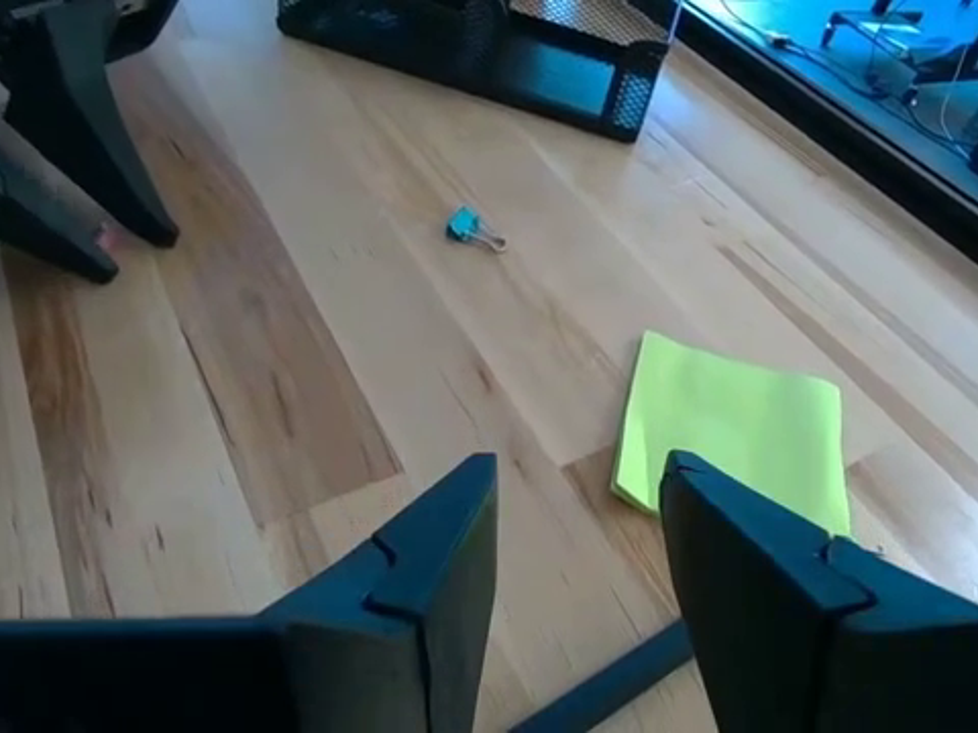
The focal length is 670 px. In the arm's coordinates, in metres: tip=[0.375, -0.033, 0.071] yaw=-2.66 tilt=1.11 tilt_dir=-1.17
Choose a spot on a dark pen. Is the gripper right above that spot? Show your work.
Dark pen: at (589, 683)
Where the gripper would land: (514, 659)
Offset right in the image: about 0.019 m
Offset up in the image: about -0.005 m
Image right, in the arm's axes = (cos(yaw), sin(yaw)) = (cos(-2.66), sin(-2.66)) = (-0.886, -0.463)
Image up, in the arm's axes = (-sin(yaw), cos(yaw)) = (0.463, -0.886)
Move = offset right * image right + offset up * image up = 0.019 * (-0.886, -0.463) + (-0.005) * (0.463, -0.886) = (-0.019, -0.004) m
Goal = tip + move = (0.375, -0.033) + (-0.019, -0.004) = (0.356, -0.037) m
Length of the move = sqrt((-0.019)^2 + (-0.004)^2) = 0.019 m
Lined up (within 0.02 m)? 0.019 < 0.02, so yes
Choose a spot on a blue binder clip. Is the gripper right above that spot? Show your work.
Blue binder clip: at (465, 227)
Where the gripper would land: (514, 659)
Offset right in the image: about -0.025 m
Offset up in the image: about 0.166 m
Image right, in the arm's axes = (cos(yaw), sin(yaw)) = (cos(-2.66), sin(-2.66)) = (-0.886, -0.463)
Image up, in the arm's axes = (-sin(yaw), cos(yaw)) = (0.463, -0.886)
Move = offset right * image right + offset up * image up = -0.025 * (-0.886, -0.463) + 0.166 * (0.463, -0.886) = (0.099, -0.136) m
Goal = tip + move = (0.375, -0.033) + (0.099, -0.136) = (0.474, -0.169) m
Length of the move = sqrt(0.099^2 + (-0.136)^2) = 0.168 m
Lined up (within 0.02 m)? 0.168 >= 0.02, so no
